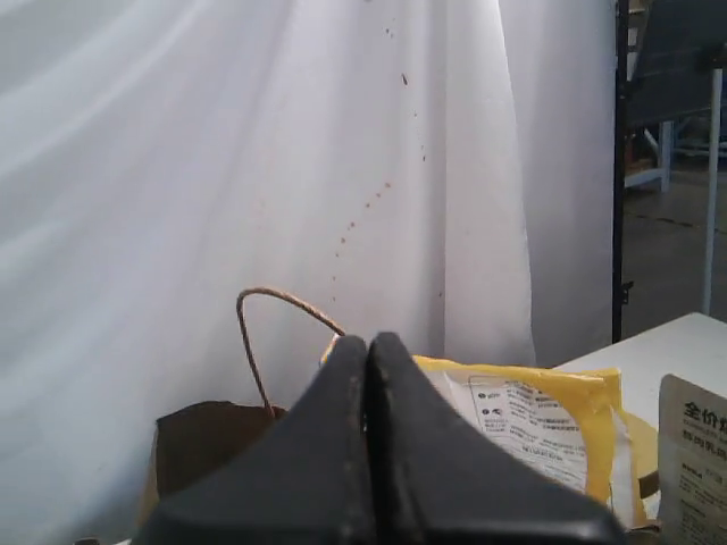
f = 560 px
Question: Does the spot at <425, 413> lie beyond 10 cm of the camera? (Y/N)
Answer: N

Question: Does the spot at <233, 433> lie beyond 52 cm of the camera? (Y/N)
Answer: N

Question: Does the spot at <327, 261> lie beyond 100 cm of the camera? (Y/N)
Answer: N

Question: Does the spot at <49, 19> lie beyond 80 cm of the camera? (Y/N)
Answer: N

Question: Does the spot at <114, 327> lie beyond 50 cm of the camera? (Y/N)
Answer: Y

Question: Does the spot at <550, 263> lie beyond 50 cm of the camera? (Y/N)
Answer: Y

